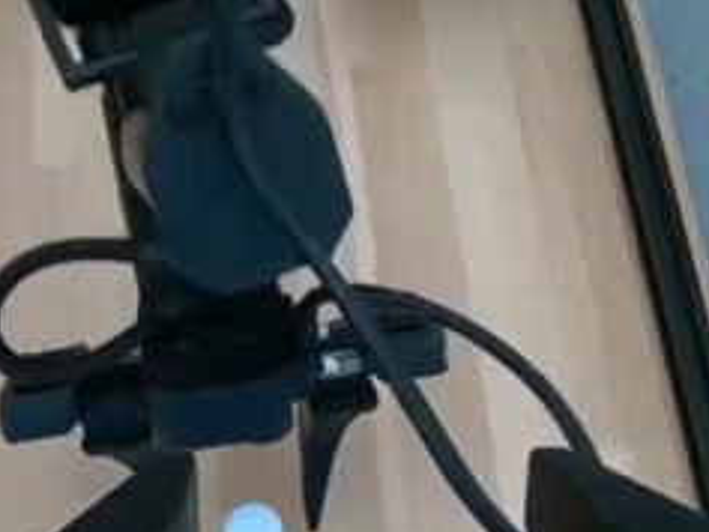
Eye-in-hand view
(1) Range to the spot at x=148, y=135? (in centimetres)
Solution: Approximately 28 cm.
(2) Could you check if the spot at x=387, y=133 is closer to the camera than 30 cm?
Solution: no
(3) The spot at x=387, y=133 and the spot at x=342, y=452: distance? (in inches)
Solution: Straight line: 8 in.
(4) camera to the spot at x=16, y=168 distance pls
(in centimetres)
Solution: The depth is 54 cm.
